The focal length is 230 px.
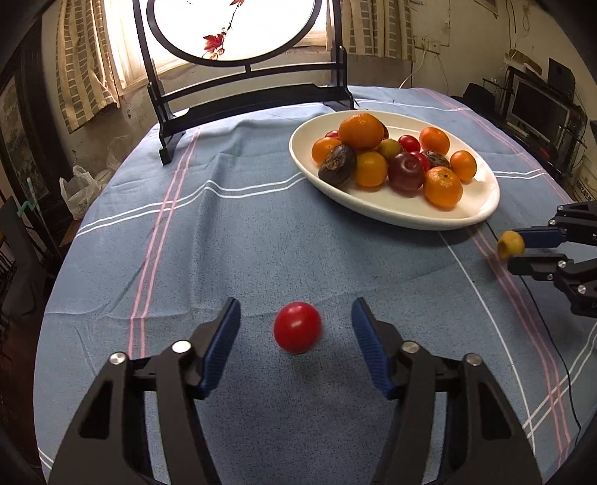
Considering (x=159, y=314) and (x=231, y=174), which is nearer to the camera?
(x=159, y=314)

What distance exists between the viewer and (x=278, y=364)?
12.5cm

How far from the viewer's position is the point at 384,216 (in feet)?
0.544

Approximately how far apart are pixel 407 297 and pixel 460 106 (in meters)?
0.673

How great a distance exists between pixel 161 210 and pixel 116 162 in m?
1.058

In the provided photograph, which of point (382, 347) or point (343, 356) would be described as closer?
point (382, 347)

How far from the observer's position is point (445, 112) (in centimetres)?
42.0

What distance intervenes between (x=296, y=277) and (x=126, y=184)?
31.6cm

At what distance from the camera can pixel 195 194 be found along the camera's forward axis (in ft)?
0.789

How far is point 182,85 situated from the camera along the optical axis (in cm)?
78.7

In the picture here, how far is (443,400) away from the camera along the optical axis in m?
0.094

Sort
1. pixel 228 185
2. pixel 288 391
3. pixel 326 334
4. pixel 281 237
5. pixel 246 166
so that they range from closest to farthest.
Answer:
1. pixel 288 391
2. pixel 326 334
3. pixel 281 237
4. pixel 228 185
5. pixel 246 166

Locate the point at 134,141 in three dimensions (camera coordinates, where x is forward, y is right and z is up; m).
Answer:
(0.881, -0.832, 0.539)

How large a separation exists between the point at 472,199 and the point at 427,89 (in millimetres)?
656

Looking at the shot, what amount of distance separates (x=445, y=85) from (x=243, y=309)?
1.521m

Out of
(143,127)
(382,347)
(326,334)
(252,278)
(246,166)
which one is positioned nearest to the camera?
(382,347)

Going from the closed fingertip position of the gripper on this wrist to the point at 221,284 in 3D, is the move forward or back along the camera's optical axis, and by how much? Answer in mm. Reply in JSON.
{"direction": "forward", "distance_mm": 30}

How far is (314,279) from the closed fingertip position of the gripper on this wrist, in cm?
3.6

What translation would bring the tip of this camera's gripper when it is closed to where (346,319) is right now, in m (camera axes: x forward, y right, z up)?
(0.010, 0.034, -0.014)

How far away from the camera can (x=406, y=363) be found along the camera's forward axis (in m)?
0.067

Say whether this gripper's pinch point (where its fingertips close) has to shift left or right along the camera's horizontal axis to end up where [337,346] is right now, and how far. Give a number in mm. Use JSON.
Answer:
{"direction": "right", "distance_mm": 26}

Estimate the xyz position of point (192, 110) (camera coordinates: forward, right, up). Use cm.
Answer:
(34.1, -19.1, 25.1)

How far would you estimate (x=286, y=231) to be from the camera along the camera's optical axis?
19.5 centimetres

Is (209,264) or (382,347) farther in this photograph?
(209,264)

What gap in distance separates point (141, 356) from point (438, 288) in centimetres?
22.9

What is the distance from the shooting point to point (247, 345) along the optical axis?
134 millimetres

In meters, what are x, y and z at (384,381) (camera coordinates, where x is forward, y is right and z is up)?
(0.064, 0.031, -0.047)
